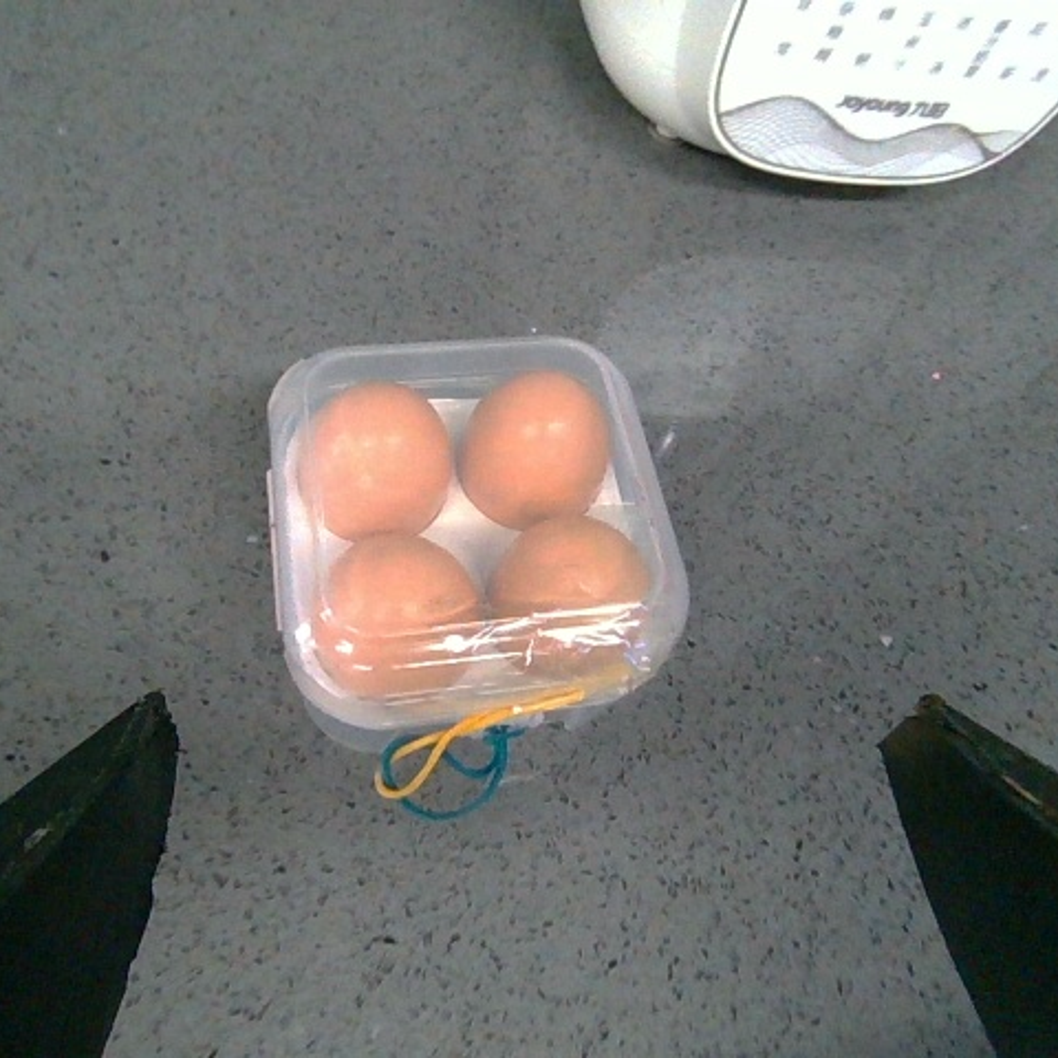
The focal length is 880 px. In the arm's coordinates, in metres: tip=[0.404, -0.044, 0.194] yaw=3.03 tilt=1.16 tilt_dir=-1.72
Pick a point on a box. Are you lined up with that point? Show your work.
Box: at (488, 660)
Spot straight below the gripper: (423, 974)
Error right in the image ≈ 0.008 m
Error up in the image ≈ 0.056 m
Image right, in the arm's axes = (cos(yaw), sin(yaw)) = (cos(3.03), sin(3.03)) = (-0.994, 0.111)
Image up, in the arm's axes = (-sin(yaw), cos(yaw)) = (-0.111, -0.994)
Move = error right * image right + error up * image up = 0.008 * (-0.994, 0.111) + 0.056 * (-0.111, -0.994) = (-0.014, -0.055) m
New position = tip + move = (0.404, -0.044) + (-0.014, -0.055) = (0.390, -0.099) m
Distance to move = sqrt((-0.014)^2 + (-0.055)^2) = 0.057 m
Lined up (within 0.02 m)? 0.057 >= 0.02, so no
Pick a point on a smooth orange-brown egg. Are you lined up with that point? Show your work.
Smooth orange-brown egg: at (400, 605)
Spot straight below the gripper: (423, 974)
Error right in the image ≈ -0.013 m
Error up in the image ≈ 0.066 m
Image right, in the arm's axes = (cos(yaw), sin(yaw)) = (cos(3.03), sin(3.03)) = (-0.994, 0.111)
Image up, in the arm's axes = (-sin(yaw), cos(yaw)) = (-0.111, -0.994)
Move = error right * image right + error up * image up = -0.013 * (-0.994, 0.111) + 0.066 * (-0.111, -0.994) = (0.006, -0.067) m
New position = tip + move = (0.404, -0.044) + (0.006, -0.067) = (0.410, -0.111) m
Distance to move = sqrt(0.006^2 + (-0.067)^2) = 0.067 m
Lined up (within 0.02 m)? 0.067 >= 0.02, so no
